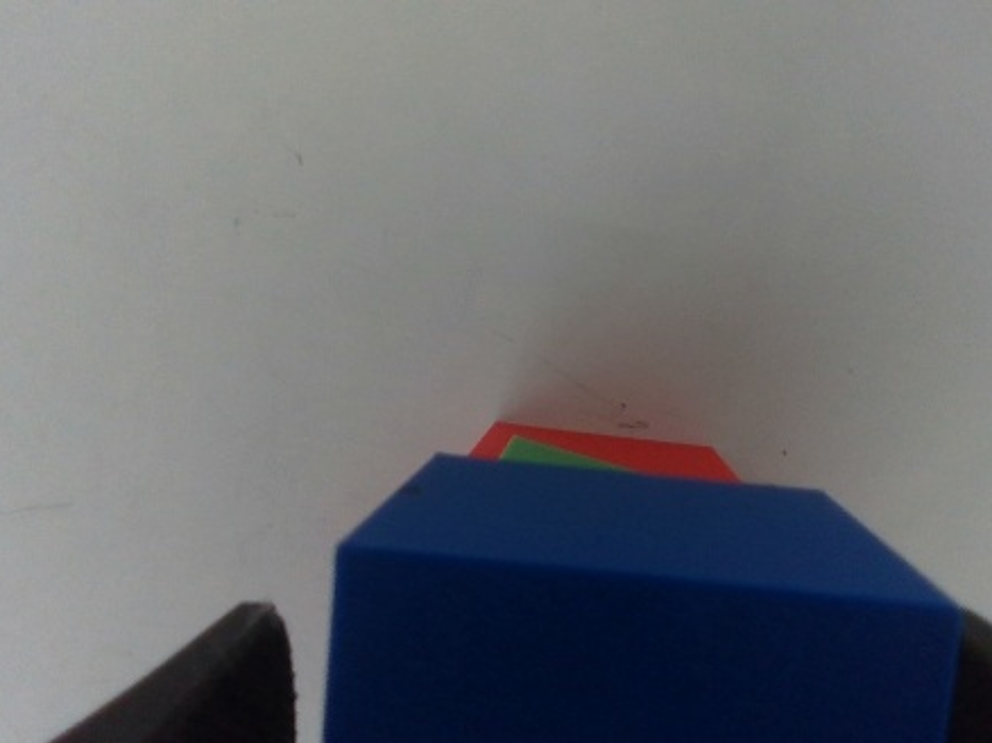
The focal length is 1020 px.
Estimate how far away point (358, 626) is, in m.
0.089
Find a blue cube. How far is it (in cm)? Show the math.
Pixel: (637, 644)
Opposite edges: (331, 635), (959, 635)
Size in the image = 959 - 331 = 628 px
True size ~ 5.7 cm
Depth = focal length * true size / size in the image = 1020 * 5.7 / 628 = 9.3 cm
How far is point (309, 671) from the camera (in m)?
0.227
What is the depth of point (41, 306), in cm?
21.7
